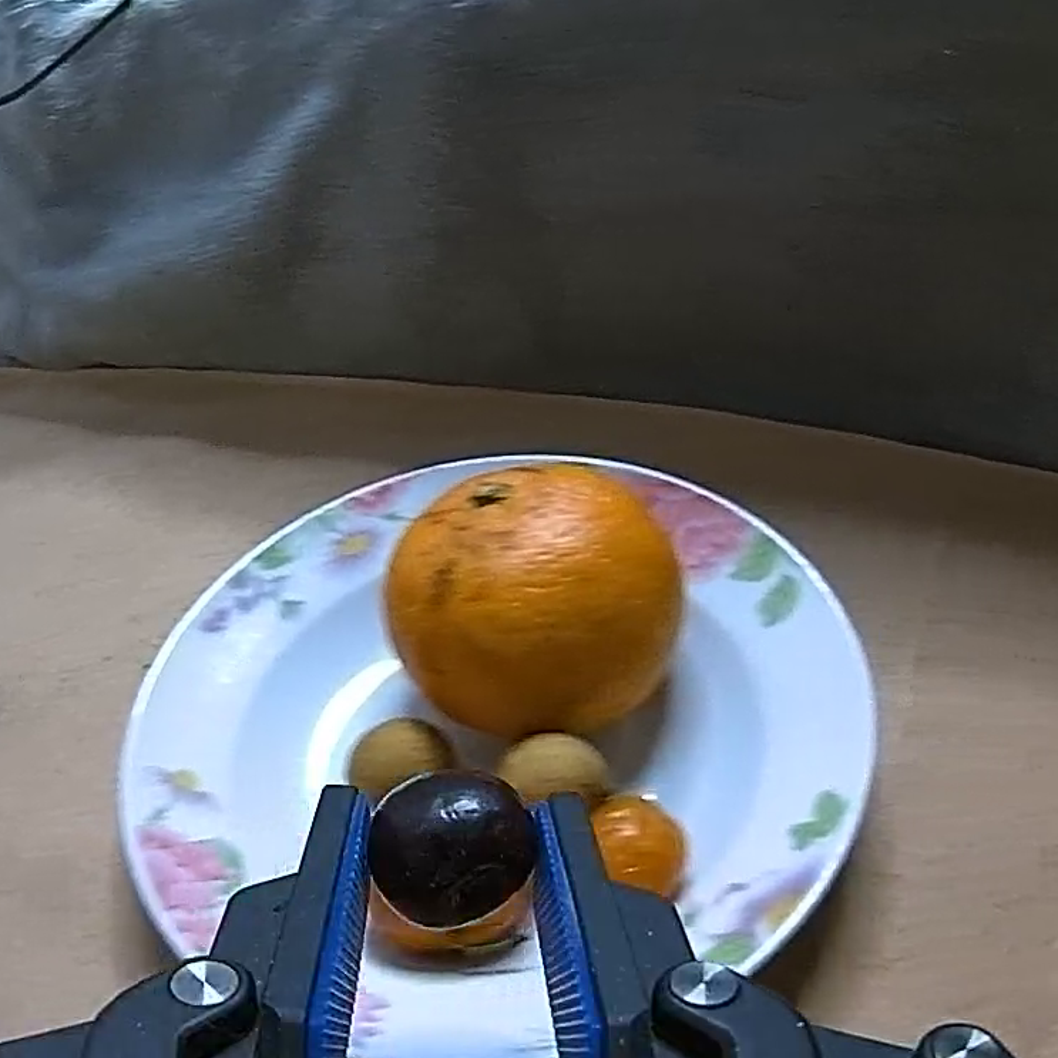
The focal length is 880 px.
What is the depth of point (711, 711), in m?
0.210
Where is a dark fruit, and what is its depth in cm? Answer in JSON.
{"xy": [453, 842], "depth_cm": 11.3}
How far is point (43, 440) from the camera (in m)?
0.392
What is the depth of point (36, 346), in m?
0.403
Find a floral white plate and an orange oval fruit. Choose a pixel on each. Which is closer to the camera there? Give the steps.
Floral white plate: pixel (279, 668), depth ≈ 24.2 cm
Orange oval fruit: pixel (533, 591), depth ≈ 18.7 cm
Compare the depths: 18.7 < 24.2
Closer to the camera: orange oval fruit
